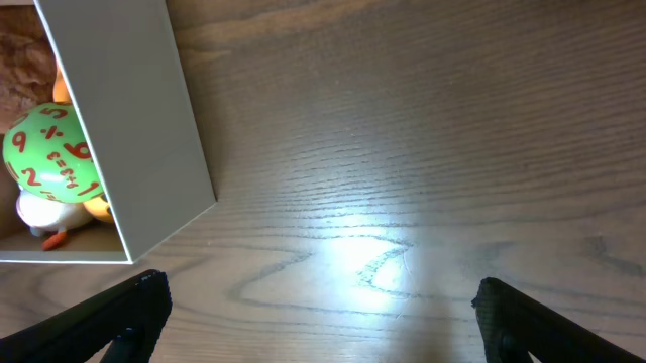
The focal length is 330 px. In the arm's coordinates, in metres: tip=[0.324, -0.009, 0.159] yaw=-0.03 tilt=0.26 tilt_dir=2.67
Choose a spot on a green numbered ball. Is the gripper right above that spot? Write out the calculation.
Green numbered ball: at (45, 151)
Where the gripper would land: (373, 157)
Offset right in the image ≈ -0.191 m
Offset up in the image ≈ 0.015 m
Image right, in the arm's axes = (cos(yaw), sin(yaw)) = (cos(-0.03), sin(-0.03)) = (1.000, -0.030)
Image up, in the arm's axes = (-sin(yaw), cos(yaw)) = (0.030, 1.000)
Move = offset right · image right + offset up · image up = -0.191 · (1.000, -0.030) + 0.015 · (0.030, 1.000) = (-0.191, 0.021) m
New position = tip + move = (0.324, -0.009) + (-0.191, 0.021) = (0.133, 0.012) m
Distance to move = √((-0.191)² + 0.021²) = 0.192 m
Lined up (within 0.02 m)? 0.192 ≥ 0.02, so no
